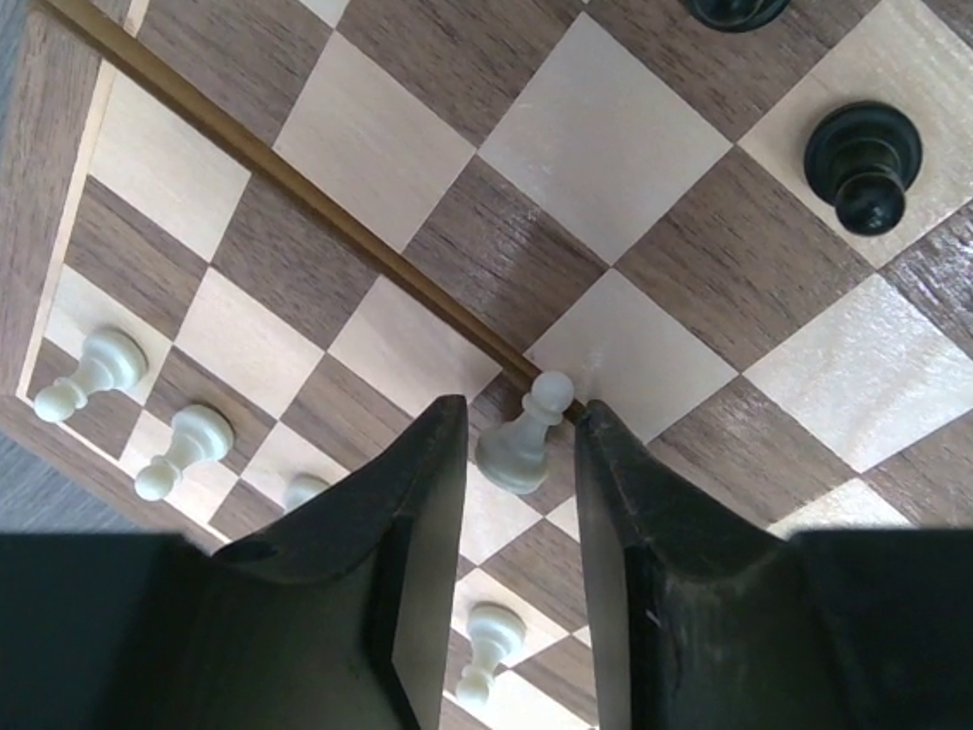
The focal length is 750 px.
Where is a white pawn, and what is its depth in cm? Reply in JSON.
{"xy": [512, 445], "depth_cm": 15.2}
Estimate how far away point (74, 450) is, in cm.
21.5
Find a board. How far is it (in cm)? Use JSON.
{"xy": [457, 50], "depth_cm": 11.9}
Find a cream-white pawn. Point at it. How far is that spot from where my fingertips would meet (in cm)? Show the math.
Where the fingertips would meet: pixel (516, 416), depth ≈ 14.9 cm
Cream-white pawn: pixel (204, 436), depth ≈ 18.2 cm
Ahead = object depth − fingertip depth = 18.2 − 14.9 = 3.3 cm
Right of the fingertips ≈ -7.7 cm
Down from the fingertips ≈ 0.9 cm
Total distance = √(ahead² + right² + down²) = √(3.3² + (-7.7)² + 0.9²) = 8.4 cm
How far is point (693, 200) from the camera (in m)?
0.121
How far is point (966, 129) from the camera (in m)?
0.104
